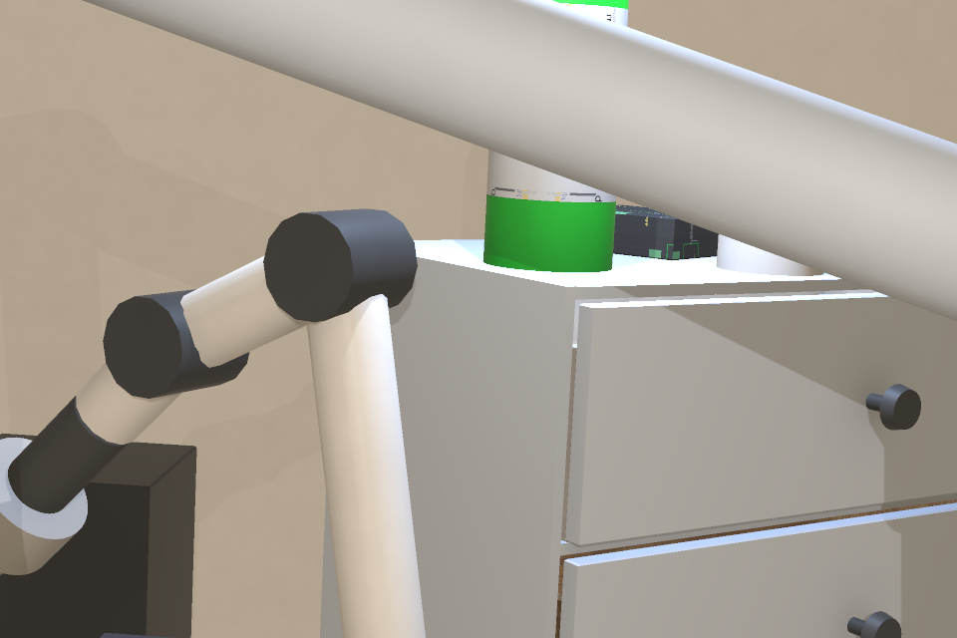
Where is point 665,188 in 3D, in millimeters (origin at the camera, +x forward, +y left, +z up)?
(629, -68, 47)

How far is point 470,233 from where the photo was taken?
3.951 metres

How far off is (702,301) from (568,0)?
0.183 m

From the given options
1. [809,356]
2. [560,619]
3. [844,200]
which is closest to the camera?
[844,200]

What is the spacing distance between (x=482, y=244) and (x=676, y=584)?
278mm

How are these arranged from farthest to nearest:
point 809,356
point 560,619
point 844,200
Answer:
point 809,356, point 560,619, point 844,200

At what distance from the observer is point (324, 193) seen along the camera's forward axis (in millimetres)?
3884

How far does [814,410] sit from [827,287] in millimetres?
73

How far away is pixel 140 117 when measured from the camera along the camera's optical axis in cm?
379.4

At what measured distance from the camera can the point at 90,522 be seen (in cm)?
308.8

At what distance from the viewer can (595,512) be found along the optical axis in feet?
3.022

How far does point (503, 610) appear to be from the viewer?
37.75 inches

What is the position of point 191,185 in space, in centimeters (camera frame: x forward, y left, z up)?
(383.3, 63.7, 29.6)

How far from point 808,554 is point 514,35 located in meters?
0.499

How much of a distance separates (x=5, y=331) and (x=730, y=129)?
339.1cm

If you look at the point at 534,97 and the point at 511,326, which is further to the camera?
the point at 511,326

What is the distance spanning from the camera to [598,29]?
632 millimetres

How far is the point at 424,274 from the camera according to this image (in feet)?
3.324

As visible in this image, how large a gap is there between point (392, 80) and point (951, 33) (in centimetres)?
367.1

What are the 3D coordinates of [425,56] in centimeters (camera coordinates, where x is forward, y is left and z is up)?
(63.0, 1.9, 9.6)

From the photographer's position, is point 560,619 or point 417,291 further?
point 417,291

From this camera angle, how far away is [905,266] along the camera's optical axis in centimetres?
61.6
